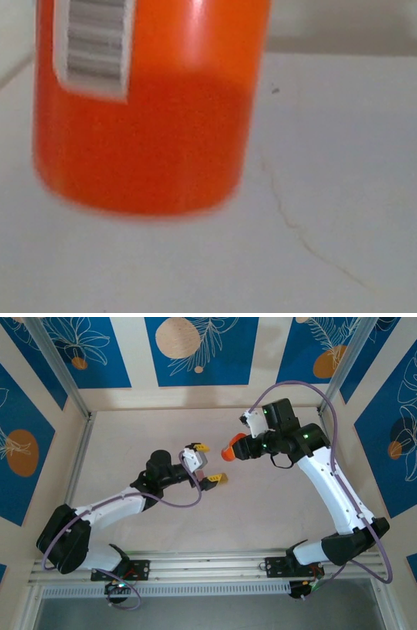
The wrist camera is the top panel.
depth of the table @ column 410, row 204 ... 0.44 m.
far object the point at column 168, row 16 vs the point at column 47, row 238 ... The point at column 47, row 238.
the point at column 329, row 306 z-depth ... 0.38 m.
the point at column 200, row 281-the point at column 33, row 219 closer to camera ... The point at column 200, row 281.
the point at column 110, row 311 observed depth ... 0.41 m.
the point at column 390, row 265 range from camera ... 0.40 m.
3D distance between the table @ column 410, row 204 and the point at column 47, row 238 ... 0.29 m.
